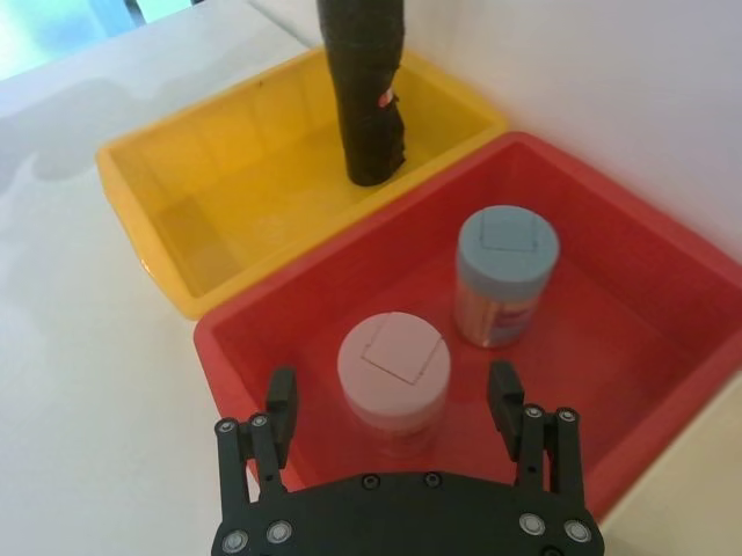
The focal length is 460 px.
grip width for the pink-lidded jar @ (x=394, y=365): 46 millimeters
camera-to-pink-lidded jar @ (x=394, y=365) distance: 200 millimeters
